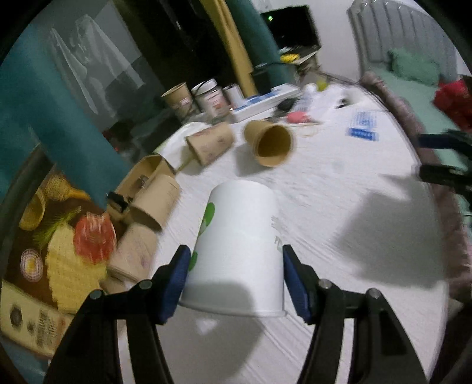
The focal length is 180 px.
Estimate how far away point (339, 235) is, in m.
0.186
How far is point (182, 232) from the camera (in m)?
0.284
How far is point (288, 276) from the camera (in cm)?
9.0
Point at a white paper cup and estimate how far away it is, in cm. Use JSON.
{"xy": [236, 264], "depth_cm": 8.6}
